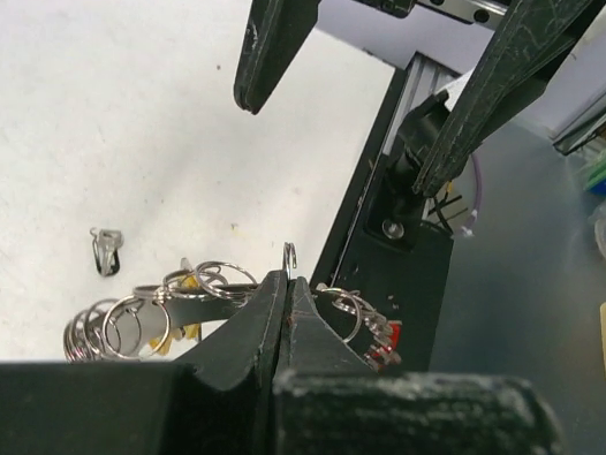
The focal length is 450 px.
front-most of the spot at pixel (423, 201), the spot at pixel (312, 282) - the spot at pixel (312, 282)
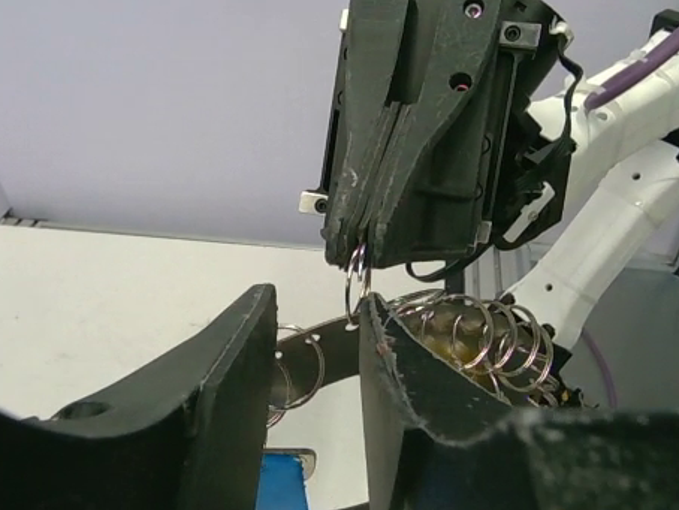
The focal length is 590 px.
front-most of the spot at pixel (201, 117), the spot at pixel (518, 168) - the spot at pixel (518, 168)
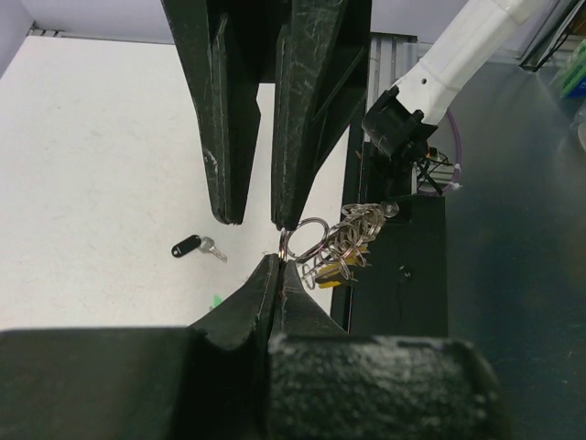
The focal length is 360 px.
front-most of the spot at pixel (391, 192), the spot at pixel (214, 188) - the spot at pixel (214, 188)
